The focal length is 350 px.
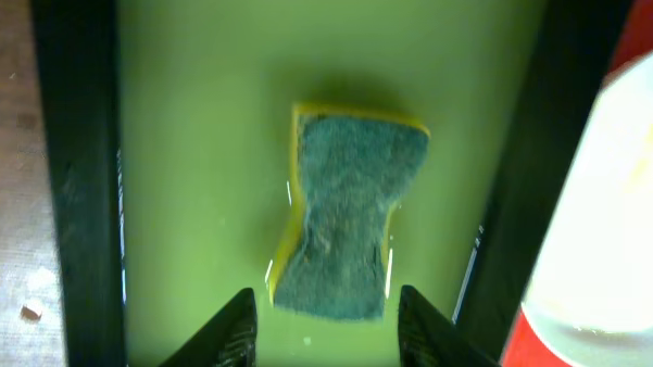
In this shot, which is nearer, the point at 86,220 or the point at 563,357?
the point at 86,220

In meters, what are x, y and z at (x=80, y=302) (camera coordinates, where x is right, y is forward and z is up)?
(-0.100, 0.143, -0.048)

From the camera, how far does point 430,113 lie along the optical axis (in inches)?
6.21

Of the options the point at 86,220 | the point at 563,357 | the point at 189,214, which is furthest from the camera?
the point at 563,357

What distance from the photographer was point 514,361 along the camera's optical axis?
209 millimetres

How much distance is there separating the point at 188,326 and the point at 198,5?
0.153 m

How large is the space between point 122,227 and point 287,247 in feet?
0.253

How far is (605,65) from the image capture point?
119 mm

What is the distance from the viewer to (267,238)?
6.76 inches

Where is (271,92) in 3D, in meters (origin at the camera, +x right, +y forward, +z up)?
(-0.024, 0.151, 0.039)

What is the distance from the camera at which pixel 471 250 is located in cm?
17.8

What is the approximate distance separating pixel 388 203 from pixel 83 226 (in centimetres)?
12.1

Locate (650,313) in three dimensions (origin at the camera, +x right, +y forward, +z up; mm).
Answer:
(190, 203, -76)

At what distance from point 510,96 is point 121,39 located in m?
0.167

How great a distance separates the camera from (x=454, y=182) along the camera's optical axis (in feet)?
0.550

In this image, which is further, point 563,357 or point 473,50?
point 563,357

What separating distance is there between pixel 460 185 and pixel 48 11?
17.0cm

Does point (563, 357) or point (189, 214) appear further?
point (563, 357)

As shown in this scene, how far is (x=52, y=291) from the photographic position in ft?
0.588

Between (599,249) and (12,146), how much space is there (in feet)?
0.962

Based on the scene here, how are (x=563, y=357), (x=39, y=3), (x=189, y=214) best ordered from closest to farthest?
1. (x=39, y=3)
2. (x=189, y=214)
3. (x=563, y=357)

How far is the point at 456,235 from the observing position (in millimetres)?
176

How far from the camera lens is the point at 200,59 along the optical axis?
0.146 meters
